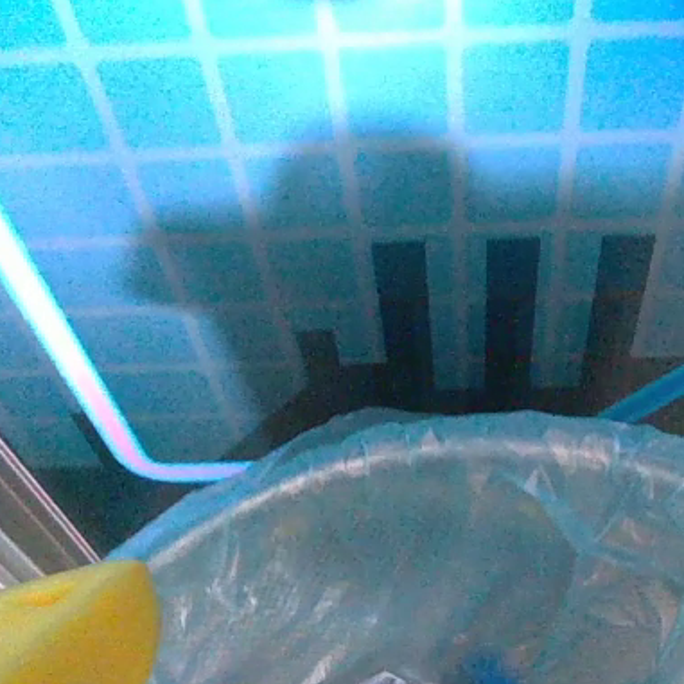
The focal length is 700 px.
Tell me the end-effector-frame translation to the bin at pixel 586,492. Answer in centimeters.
3.9 cm right, then 5.6 cm down, then 9.3 cm forward
